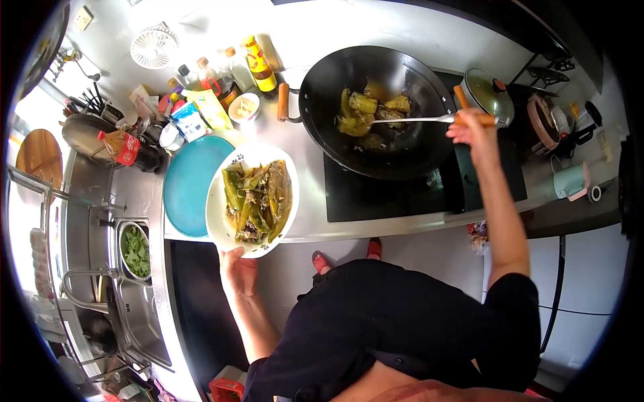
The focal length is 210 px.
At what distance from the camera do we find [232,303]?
0.311m

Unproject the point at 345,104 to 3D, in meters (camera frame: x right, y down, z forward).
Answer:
(0.068, -0.234, 0.536)

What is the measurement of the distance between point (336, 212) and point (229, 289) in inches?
13.92

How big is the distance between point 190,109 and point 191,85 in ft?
0.300

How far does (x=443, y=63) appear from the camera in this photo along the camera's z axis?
0.579 m

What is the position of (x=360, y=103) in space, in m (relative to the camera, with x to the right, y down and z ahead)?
(0.108, -0.232, 0.520)

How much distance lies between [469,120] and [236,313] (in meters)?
0.551

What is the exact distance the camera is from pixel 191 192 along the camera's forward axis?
0.592 metres

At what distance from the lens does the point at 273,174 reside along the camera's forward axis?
367mm

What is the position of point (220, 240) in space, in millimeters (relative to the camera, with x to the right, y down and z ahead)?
(-180, 95, 334)

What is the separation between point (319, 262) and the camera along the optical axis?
4.113 feet

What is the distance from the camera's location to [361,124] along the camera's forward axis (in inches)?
21.05

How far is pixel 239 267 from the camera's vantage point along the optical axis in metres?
0.344

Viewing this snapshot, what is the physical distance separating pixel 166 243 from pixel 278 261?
794 millimetres

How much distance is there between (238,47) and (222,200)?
0.487 meters

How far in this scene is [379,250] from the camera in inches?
48.93

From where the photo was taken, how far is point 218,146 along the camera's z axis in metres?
0.650
